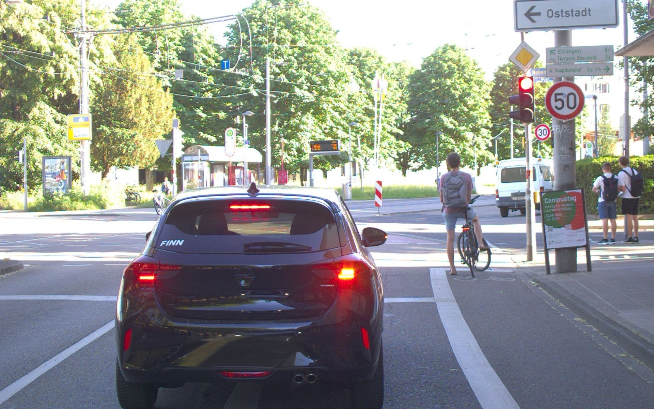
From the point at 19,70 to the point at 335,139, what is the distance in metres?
25.0

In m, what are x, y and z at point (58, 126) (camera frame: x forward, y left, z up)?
(60.55, 13.81, 3.78)

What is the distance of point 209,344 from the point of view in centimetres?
693

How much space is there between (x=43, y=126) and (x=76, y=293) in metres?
46.0

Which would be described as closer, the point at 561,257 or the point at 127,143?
the point at 561,257

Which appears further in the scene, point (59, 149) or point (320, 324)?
point (59, 149)

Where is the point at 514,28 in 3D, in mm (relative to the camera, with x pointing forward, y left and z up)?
(17647, -2873, 2582)

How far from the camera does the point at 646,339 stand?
33.1ft

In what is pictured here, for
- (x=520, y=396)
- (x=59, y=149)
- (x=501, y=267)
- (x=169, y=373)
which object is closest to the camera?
(x=169, y=373)

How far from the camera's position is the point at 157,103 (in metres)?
62.9

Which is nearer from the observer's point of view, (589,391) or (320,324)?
(320,324)

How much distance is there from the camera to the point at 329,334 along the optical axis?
6899mm

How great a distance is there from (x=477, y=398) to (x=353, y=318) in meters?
1.67

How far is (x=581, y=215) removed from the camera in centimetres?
3819

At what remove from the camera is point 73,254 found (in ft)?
74.3

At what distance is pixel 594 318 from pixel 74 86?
49885 millimetres

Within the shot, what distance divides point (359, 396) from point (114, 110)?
2367 inches

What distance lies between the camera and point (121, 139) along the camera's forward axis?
6272cm

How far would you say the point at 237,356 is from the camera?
6.88m

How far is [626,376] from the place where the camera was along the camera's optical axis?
9053mm

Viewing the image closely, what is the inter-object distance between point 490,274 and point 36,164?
44990mm

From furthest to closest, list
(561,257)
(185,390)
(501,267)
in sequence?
(561,257)
(501,267)
(185,390)

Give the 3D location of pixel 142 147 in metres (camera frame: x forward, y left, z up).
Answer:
(63.27, 9.88, 2.86)
